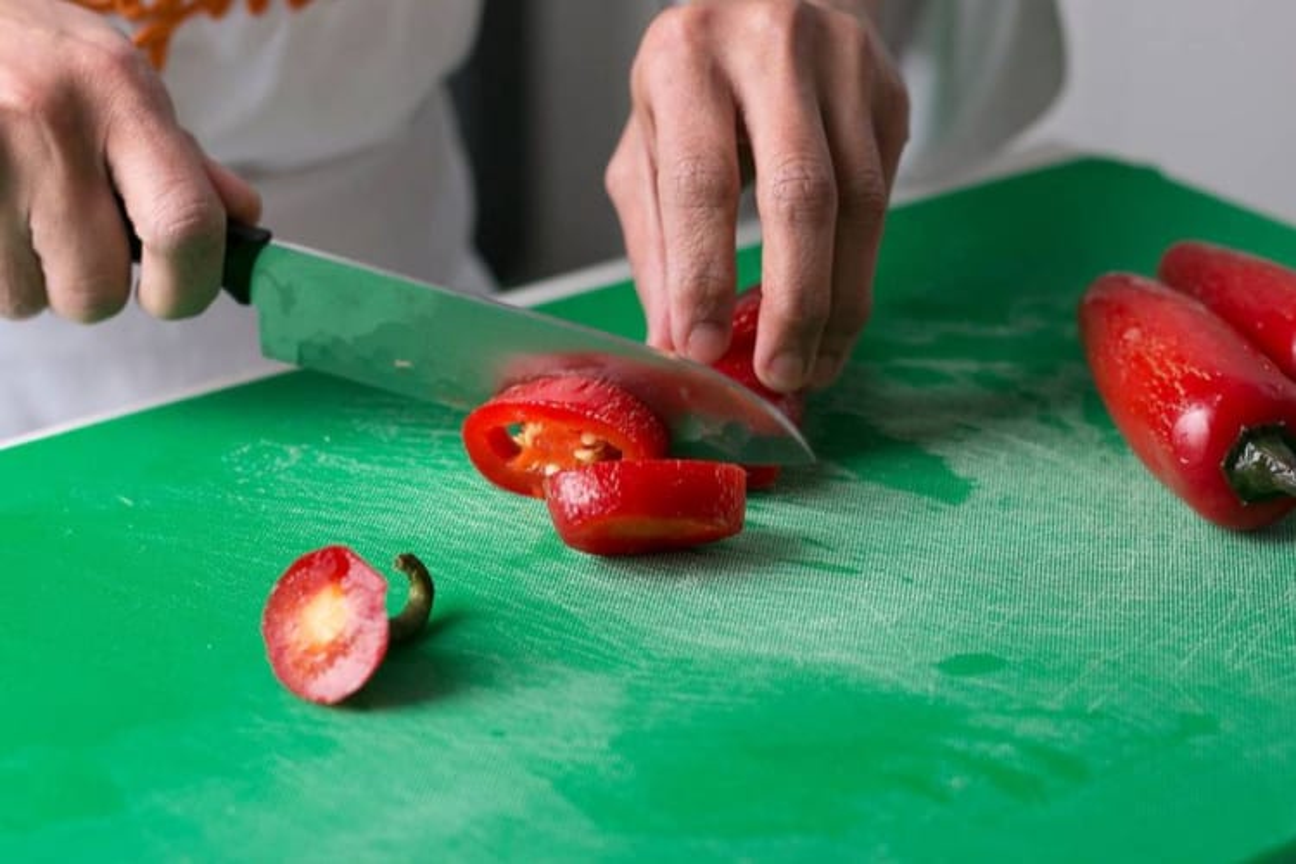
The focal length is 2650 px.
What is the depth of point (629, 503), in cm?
73.5
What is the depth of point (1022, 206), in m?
0.98
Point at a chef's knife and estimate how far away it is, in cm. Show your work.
Position in the image: (479, 349)
Edge pixels: (225, 277), (806, 443)
Apparent span = sqrt((806 - 225)^2 + (443 - 277)^2) = 604 px
Physical span: about 17.8 cm
Depth = focal length * physical span / apparent span = 2650 * 17.8 / 604 = 78.1 cm
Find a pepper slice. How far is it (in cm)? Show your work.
Position in the image: (559, 431)
Edge pixels: (463, 443), (659, 419)
Apparent span = sqrt((659 - 463)^2 + (443 - 419)^2) = 197 px
Physical span: about 5.8 cm
Depth = focal length * physical span / apparent span = 2650 * 5.8 / 197 = 78.0 cm
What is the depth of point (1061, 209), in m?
0.98
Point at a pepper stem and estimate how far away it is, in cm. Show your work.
Position in the image: (413, 600)
Edge pixels: (406, 640), (417, 559)
Apparent span = sqrt((417 - 406)^2 + (640 - 559)^2) = 82 px
Physical span: about 2.2 cm
Depth = focal length * physical span / apparent span = 2650 * 2.2 / 82 = 71.1 cm
